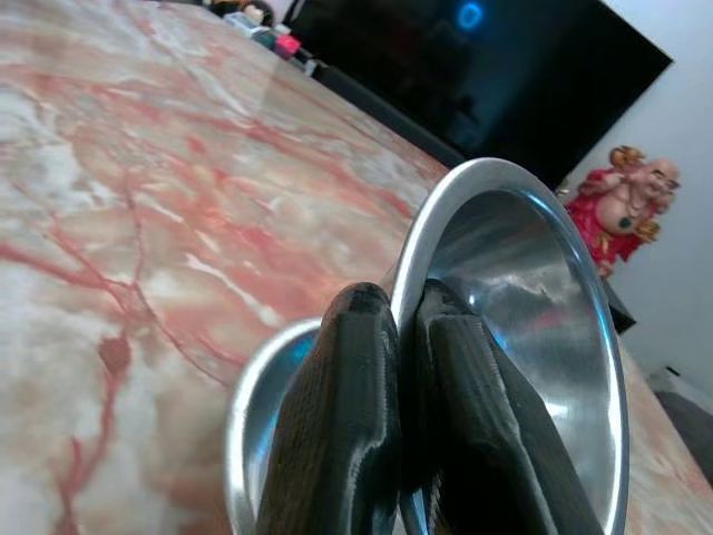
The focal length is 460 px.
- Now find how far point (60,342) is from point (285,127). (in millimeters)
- 426 mm
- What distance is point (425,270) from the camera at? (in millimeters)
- 93 mm
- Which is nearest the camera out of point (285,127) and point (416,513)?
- point (416,513)
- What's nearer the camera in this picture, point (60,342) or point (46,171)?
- point (60,342)
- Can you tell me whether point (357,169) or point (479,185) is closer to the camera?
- point (479,185)
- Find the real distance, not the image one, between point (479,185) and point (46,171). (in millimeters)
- 278 mm
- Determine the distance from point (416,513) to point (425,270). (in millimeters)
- 44 mm
